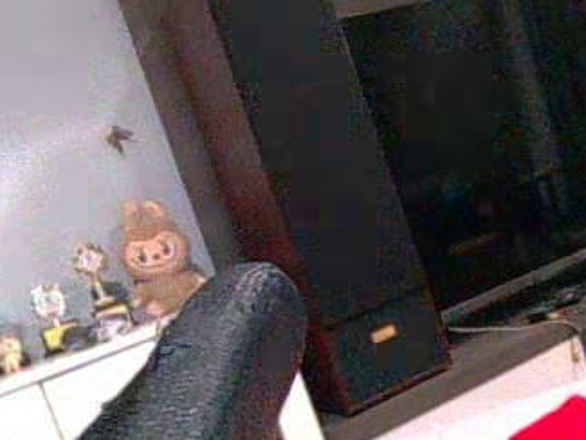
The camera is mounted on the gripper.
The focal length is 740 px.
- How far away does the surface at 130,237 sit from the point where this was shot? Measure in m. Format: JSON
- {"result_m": 1.47}
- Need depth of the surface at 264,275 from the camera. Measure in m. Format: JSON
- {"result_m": 0.10}
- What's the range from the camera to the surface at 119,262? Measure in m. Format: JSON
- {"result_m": 1.49}
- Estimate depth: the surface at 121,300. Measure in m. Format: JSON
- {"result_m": 1.45}
